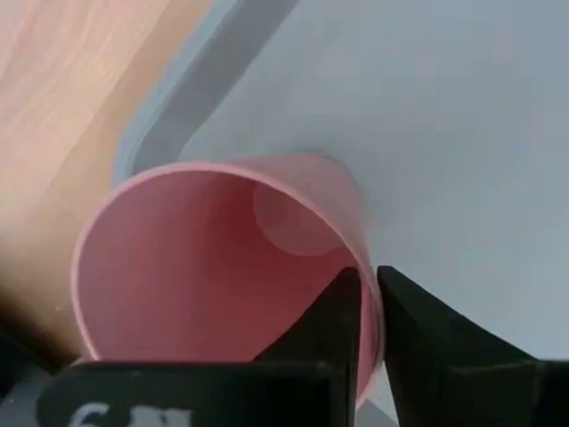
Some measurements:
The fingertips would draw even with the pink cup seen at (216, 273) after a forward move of 31mm.
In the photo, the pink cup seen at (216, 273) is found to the left of the gripper.
